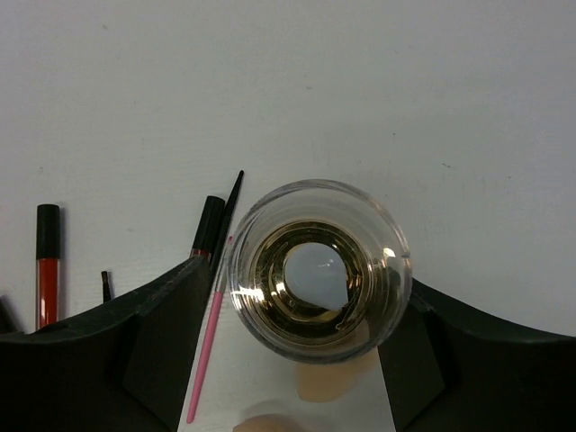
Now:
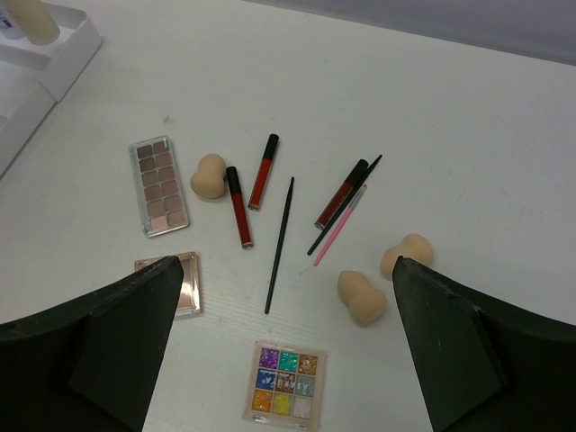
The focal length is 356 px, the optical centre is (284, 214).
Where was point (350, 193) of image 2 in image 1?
[211, 265]
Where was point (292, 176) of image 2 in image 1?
[104, 270]
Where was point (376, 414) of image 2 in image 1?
out of view
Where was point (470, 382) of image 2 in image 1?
on the gripper
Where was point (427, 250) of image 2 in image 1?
hidden
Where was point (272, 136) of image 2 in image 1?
[42, 209]
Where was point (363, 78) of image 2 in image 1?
[176, 42]
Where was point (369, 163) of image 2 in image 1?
[225, 197]
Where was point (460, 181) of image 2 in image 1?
[379, 173]
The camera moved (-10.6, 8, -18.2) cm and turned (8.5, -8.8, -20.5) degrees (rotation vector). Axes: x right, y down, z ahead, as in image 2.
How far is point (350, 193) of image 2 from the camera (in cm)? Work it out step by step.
Match in image 1: (211, 265)
Lens distortion: small
Corrected for the turn = (211, 265) rotated by (-8.5, 8.8, 20.5) degrees = (242, 298)
Parallax in x = 242 - 350 = -108 px
Pixels from centre = 242 - 284 = -42 px
Depth = (focal length × move right - pixels from centre × move ahead) / parallax = (356 × (-10.6) - (-42) × (-18.2)) / (-108) = (-3773.6 - 764.4) / (-108) = -4538 / (-108) = 42.0 cm
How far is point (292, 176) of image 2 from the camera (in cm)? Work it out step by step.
Match in image 1: (104, 270)
Lens distortion: small
Corrected for the turn = (104, 270) rotated by (-8.5, 8.8, 20.5) degrees = (148, 264)
Parallax in x = 148 - 292 = -144 px
Pixels from centre = 148 - 284 = -136 px
Depth = (focal length × move right - pixels from centre × move ahead) / parallax = (356 × (-10.6) - (-136) × (-18.2)) / (-144) = (-3773.6 - 2475.2) / (-144) = -6248.8 / (-144) = 43.4 cm
